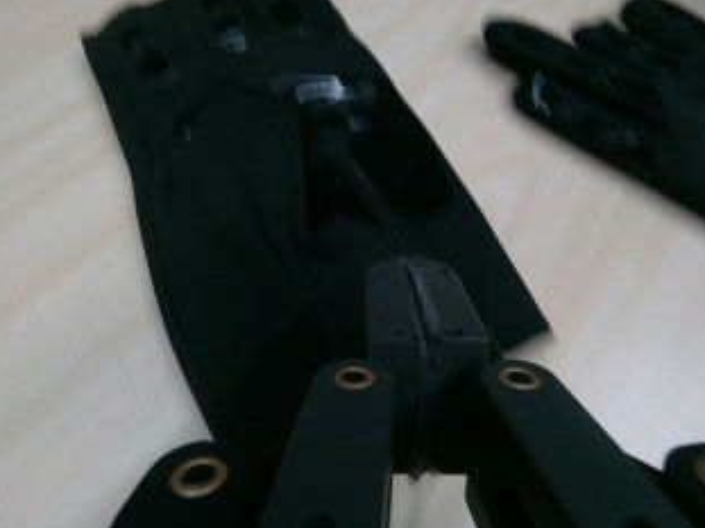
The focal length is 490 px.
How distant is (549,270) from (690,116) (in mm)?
85

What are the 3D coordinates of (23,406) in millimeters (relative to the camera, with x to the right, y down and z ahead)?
(-85, 37, 128)

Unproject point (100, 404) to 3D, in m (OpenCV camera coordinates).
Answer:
(-0.066, 0.037, 0.130)

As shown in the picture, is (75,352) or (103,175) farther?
(103,175)

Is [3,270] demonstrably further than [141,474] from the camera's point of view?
Yes

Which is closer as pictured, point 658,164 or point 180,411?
point 180,411

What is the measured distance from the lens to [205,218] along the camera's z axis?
151 millimetres

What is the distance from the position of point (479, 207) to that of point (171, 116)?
110 mm

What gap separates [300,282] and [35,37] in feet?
0.511

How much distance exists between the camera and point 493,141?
0.185m

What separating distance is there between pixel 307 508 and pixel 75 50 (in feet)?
0.677

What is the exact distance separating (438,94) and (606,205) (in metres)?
0.076

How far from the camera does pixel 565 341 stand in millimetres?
146

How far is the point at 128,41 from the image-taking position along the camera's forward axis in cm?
18.6

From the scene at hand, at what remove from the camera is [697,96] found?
0.597 ft

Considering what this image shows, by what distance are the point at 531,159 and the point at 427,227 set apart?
0.191 ft

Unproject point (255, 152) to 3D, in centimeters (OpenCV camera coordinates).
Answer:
(-3.2, -3.6, 16.1)

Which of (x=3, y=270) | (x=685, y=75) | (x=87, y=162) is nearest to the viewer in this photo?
(x=3, y=270)

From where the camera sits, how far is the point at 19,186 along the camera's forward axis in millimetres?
161

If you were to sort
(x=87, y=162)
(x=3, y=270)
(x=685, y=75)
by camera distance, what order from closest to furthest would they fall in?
1. (x=3, y=270)
2. (x=87, y=162)
3. (x=685, y=75)

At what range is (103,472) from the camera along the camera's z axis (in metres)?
0.122

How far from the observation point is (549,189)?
17.5 centimetres

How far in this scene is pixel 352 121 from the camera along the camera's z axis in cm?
17.3
